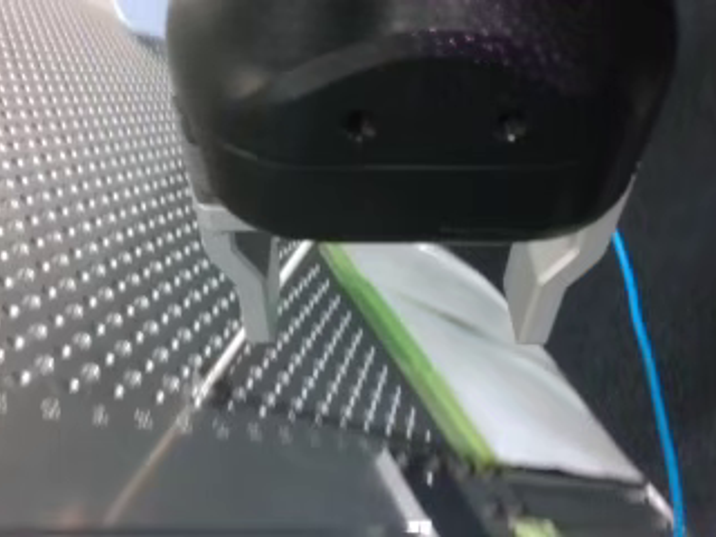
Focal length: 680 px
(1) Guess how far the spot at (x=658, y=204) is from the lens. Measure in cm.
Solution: 82.5 centimeters
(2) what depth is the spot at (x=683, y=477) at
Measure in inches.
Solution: 26.3 inches
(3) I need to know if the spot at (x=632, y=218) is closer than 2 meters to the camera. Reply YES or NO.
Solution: YES
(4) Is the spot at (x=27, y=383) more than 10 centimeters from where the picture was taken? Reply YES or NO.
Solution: YES
